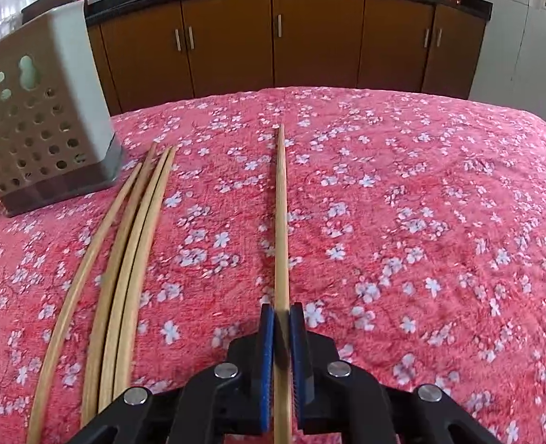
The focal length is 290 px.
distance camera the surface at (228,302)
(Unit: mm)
About 133 millimetres
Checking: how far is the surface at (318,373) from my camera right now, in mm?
About 74 millimetres
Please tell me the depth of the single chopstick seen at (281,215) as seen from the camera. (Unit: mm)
About 167 millimetres
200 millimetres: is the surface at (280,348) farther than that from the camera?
No
